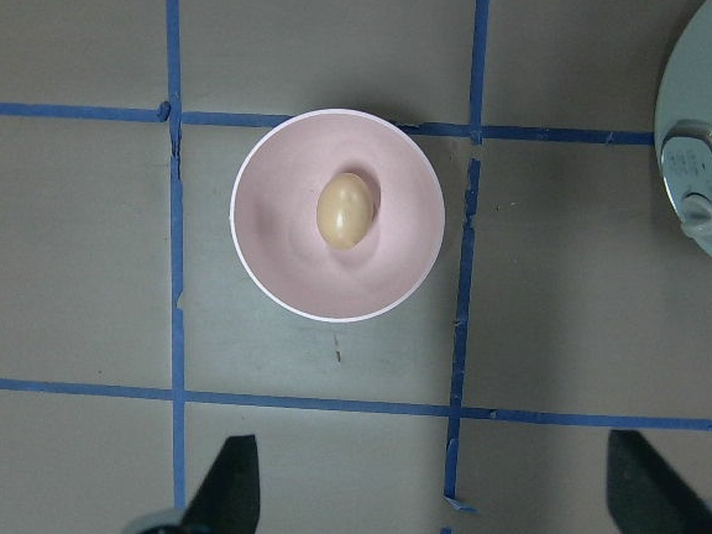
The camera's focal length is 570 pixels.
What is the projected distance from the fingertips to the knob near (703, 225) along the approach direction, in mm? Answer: Only counting the approach direction, the knob near (703, 225) is forward of the fingertip plane by 203 mm.
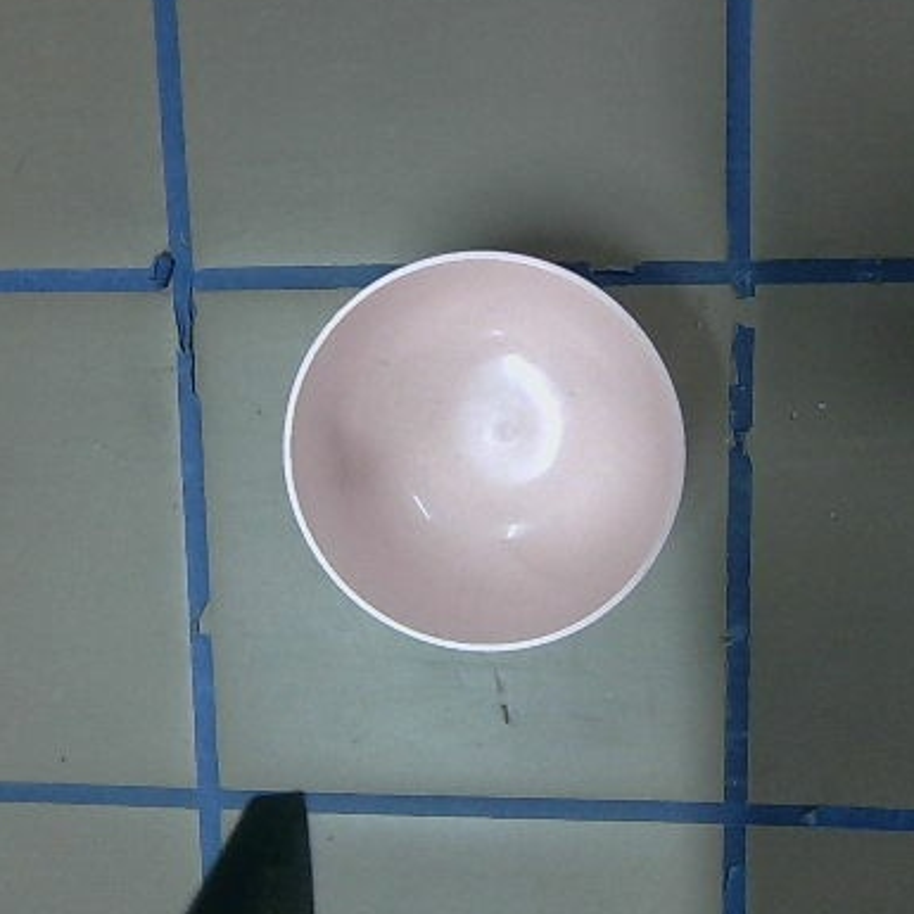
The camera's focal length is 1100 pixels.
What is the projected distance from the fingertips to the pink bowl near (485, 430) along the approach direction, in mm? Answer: Only counting the approach direction, the pink bowl near (485, 430) is forward of the fingertip plane by 310 mm.
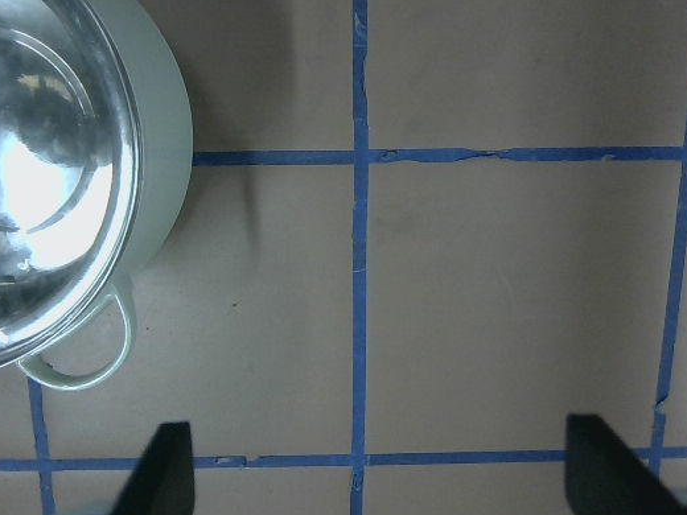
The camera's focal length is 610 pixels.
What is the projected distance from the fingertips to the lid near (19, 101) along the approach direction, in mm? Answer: Only counting the approach direction, the lid near (19, 101) is forward of the fingertip plane by 230 mm.
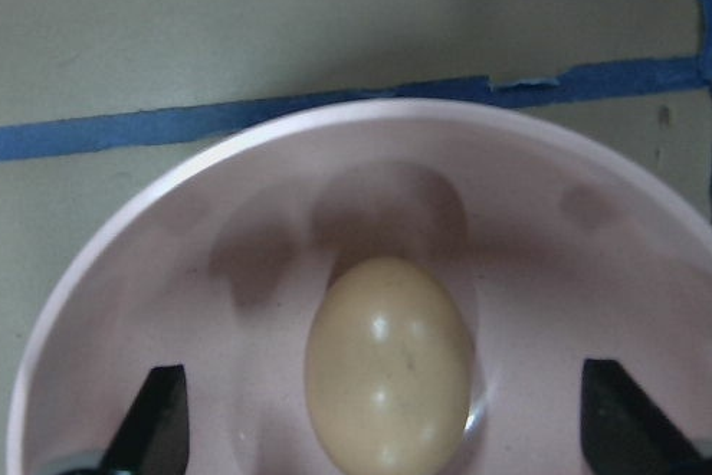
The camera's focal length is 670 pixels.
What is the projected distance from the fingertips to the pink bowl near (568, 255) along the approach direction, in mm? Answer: Only counting the approach direction, the pink bowl near (568, 255) is forward of the fingertip plane by 6 mm.
